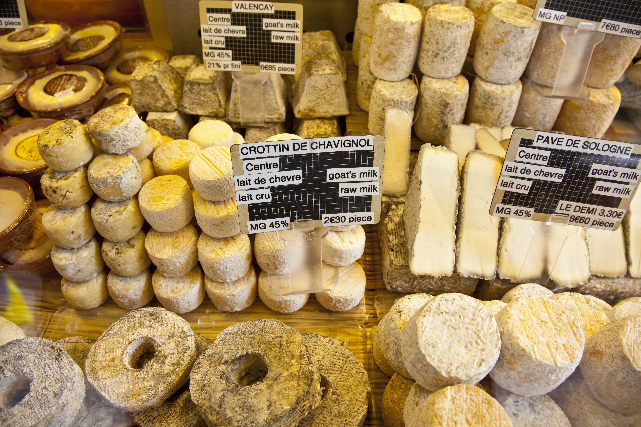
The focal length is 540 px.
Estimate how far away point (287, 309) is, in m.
0.610
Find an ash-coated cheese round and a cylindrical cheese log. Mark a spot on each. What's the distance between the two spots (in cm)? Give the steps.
Ash-coated cheese round: pixel (142, 359), depth ~ 49.8 cm
Cylindrical cheese log: pixel (537, 345), depth ~ 41.2 cm
Difference in the image plane ~ 33.4 cm
Depth difference = 49.8 - 41.2 = 8.6 cm
Straight-line distance = sqrt(difference in the image plane**2 + depth difference**2) = sqrt(33.4**2 + 8.6**2) = 34.5 cm
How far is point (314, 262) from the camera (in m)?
0.545
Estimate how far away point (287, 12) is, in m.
0.629
